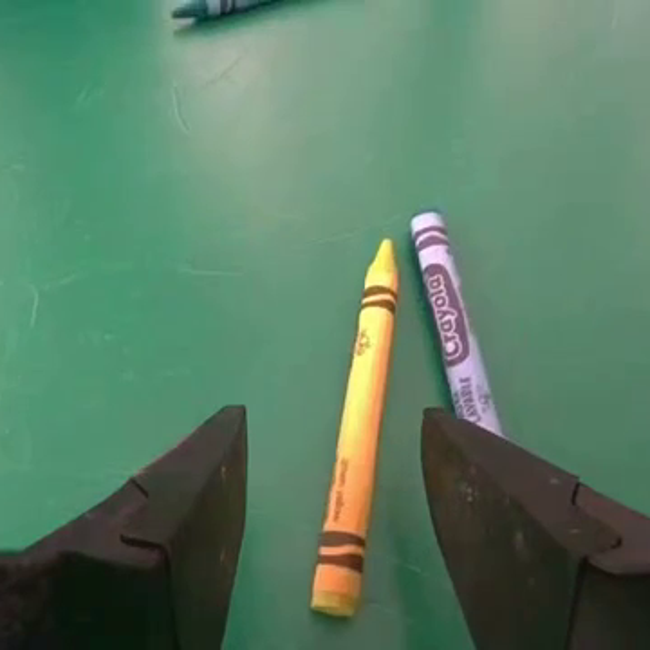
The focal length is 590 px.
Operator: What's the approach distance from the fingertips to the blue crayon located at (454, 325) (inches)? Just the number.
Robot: 1.3
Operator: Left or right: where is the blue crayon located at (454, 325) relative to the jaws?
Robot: right
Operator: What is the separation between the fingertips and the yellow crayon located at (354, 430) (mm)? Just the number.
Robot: 14
